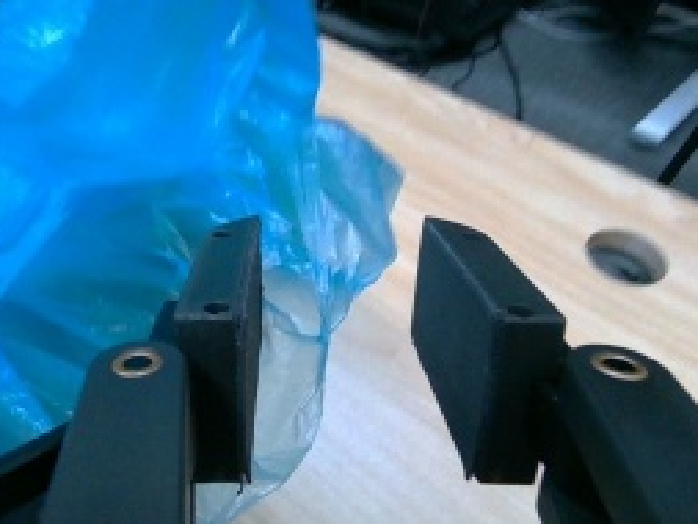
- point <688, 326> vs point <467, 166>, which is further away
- I'd go with point <467, 166>.
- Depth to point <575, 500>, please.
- About 0.072 meters.
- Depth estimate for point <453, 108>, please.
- Around 0.524 meters.
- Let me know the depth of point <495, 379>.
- Looks like 0.077 meters.
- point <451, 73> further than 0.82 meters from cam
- Yes.
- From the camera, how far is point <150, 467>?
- 0.053 meters.
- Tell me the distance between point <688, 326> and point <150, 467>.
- I get 0.396 meters.
